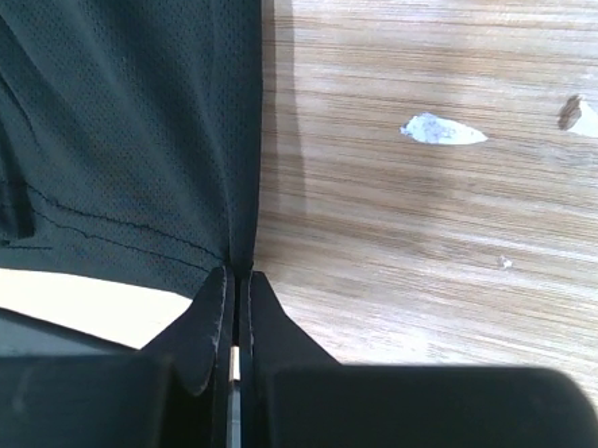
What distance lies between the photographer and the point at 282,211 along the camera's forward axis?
0.144 metres

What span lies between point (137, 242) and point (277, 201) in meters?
0.050

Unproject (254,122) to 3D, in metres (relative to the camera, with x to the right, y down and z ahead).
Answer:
(-0.011, -0.026, 0.133)

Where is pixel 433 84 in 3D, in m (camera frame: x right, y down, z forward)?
(0.029, -0.031, 0.119)

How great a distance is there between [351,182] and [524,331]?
0.057 metres

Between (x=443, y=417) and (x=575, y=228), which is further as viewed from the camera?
(x=575, y=228)

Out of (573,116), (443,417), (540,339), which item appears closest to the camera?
(443,417)

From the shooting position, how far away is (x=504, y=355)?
142mm

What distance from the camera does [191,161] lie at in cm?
14.2

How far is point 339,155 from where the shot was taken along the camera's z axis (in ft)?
0.434

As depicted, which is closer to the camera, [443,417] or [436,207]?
[443,417]

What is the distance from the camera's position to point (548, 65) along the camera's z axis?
11.0 centimetres

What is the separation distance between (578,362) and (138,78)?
13.2 cm

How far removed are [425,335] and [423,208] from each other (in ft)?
0.123

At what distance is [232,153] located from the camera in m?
0.136

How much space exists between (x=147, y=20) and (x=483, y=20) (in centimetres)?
7.8

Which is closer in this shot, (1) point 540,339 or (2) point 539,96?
(2) point 539,96

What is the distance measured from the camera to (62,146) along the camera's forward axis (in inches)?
6.00

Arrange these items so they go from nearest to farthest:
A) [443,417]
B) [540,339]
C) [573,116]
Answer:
[443,417]
[573,116]
[540,339]

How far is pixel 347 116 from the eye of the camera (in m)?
0.128

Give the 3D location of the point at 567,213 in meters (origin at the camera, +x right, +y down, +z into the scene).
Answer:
(0.059, -0.002, 0.122)

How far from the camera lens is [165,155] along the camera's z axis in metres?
0.142
